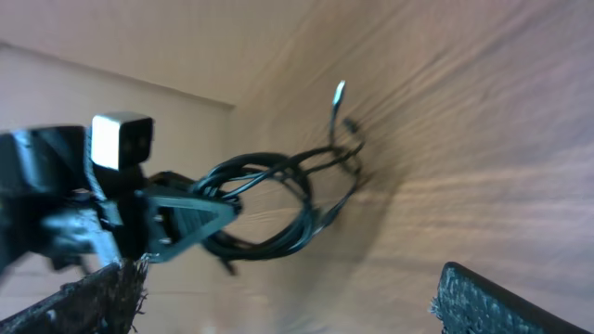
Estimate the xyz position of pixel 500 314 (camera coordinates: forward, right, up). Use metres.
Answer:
(0.067, 0.047, -0.034)

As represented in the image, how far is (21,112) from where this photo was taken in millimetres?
819

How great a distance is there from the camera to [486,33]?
9.62 inches

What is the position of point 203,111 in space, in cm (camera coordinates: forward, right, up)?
(103.9, -31.3, 18.5)

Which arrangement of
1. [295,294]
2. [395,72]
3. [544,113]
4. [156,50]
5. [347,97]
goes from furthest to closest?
[156,50] → [295,294] → [347,97] → [395,72] → [544,113]

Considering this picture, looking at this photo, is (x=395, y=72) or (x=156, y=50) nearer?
(x=395, y=72)

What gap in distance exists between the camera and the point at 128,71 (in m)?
0.858

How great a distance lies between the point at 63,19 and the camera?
0.669 m

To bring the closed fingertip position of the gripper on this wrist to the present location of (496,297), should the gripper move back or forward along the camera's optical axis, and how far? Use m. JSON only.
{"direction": "back", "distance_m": 0.025}

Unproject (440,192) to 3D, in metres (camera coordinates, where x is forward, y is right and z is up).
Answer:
(0.263, 0.128, -0.024)

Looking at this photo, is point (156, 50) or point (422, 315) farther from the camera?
point (156, 50)

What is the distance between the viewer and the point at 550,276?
0.604 feet

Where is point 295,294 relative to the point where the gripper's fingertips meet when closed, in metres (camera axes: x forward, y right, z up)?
(0.367, 0.002, -0.164)

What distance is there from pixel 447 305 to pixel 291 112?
0.512 metres

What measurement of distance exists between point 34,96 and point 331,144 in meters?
0.899

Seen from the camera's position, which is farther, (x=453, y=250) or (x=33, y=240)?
(x=33, y=240)

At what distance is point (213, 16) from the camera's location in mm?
615

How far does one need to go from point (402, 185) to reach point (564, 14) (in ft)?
0.570

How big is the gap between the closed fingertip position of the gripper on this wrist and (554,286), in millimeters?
185

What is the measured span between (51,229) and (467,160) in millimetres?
362

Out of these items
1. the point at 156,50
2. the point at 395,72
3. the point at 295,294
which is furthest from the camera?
the point at 156,50

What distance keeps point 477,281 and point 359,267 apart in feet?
0.918

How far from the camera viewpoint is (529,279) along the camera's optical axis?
0.194 metres

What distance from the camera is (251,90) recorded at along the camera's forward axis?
0.855 metres

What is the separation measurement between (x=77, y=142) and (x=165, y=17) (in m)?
0.464

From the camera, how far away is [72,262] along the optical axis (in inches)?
10.91

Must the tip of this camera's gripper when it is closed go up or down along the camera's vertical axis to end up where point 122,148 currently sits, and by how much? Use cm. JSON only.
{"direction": "up", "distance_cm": 4.8}
